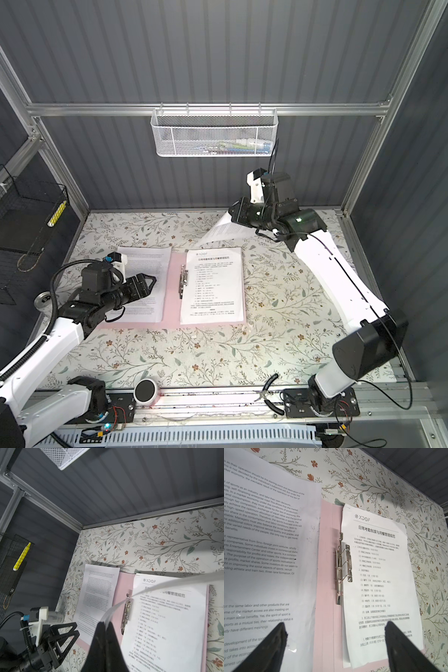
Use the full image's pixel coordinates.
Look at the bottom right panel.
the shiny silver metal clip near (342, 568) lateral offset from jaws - 17 mm to the right.
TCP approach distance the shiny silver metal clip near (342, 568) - 153 mm.
